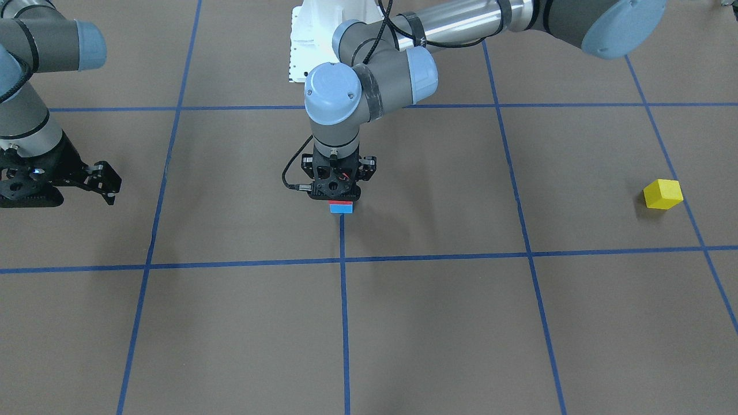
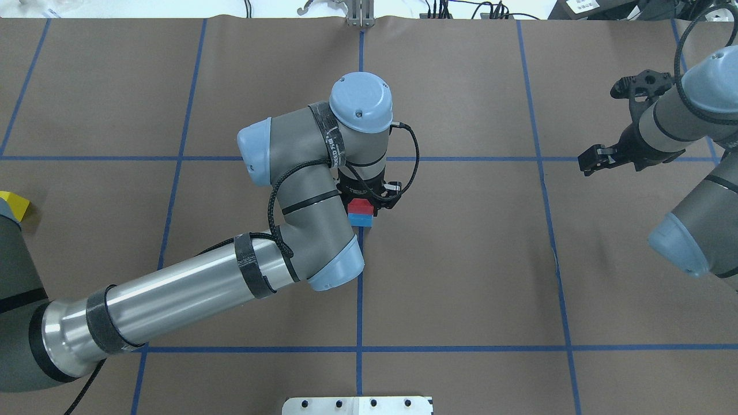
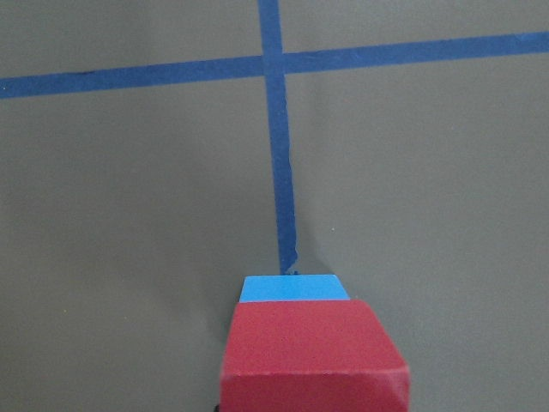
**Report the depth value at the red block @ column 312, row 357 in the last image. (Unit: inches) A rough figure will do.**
5 in

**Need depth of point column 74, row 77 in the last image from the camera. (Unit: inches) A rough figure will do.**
8 in

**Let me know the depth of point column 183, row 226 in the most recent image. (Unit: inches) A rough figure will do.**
8 in

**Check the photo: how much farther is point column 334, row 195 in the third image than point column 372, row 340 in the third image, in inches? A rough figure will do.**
3 in

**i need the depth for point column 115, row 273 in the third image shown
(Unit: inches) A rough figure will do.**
8 in

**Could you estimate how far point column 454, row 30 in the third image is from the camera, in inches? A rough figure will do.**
8 in

